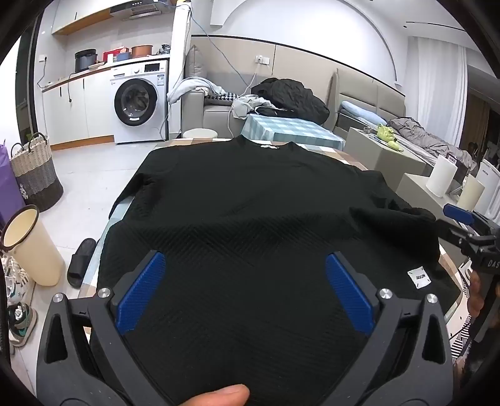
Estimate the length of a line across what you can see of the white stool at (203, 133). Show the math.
Physical size ~ 35.9 cm
Edge pixels: (183, 133), (217, 133)
Apparent size = 217 - 183 = 34 px
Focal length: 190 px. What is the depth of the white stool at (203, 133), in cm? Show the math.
Distance from the camera = focal length * physical size / apparent size = 190 * 35.9 / 34 = 200.6 cm
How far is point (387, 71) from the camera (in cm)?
265.8
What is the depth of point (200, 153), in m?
0.592
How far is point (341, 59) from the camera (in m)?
2.501
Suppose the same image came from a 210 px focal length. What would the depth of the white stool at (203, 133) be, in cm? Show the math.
Distance from the camera = focal length * physical size / apparent size = 210 * 35.9 / 34 = 221.7 cm
